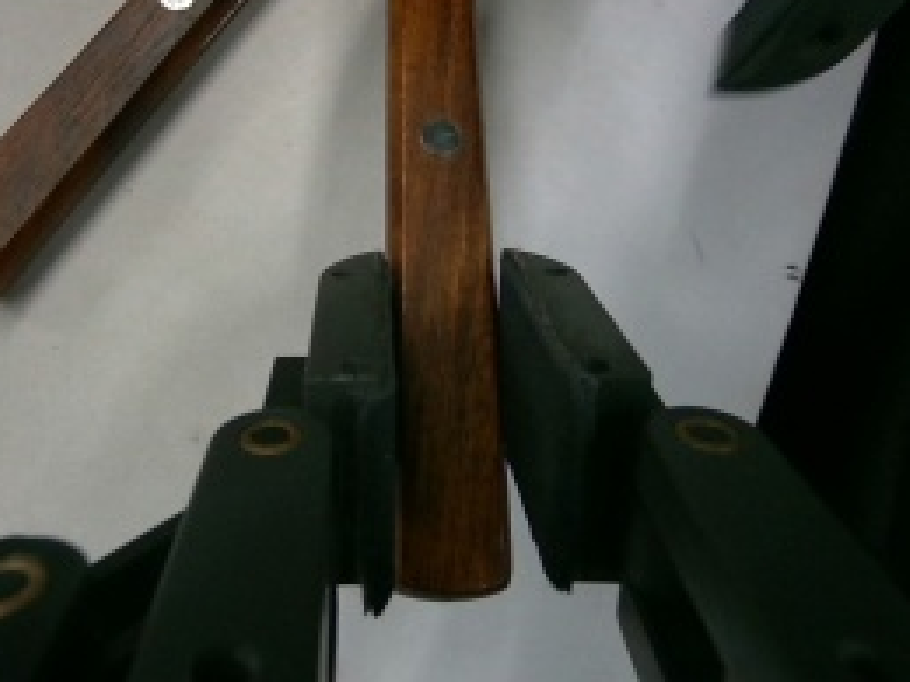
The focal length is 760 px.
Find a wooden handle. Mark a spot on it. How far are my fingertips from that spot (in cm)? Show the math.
Where the fingertips would meet: pixel (445, 313), depth ≈ 11.4 cm
Wooden handle: pixel (19, 194), depth ≈ 12.3 cm
Ahead = object depth - fingertip depth = 12.3 - 11.4 = 0.9 cm
Right of the fingertips ≈ -6.8 cm
Down from the fingertips ≈ -1.9 cm
Straight-line distance = √(ahead² + right² + down²) = √(0.9² + (-6.8)² + (-1.9)²) = 7.1 cm
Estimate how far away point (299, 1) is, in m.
0.138
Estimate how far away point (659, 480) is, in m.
0.063
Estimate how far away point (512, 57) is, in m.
0.137
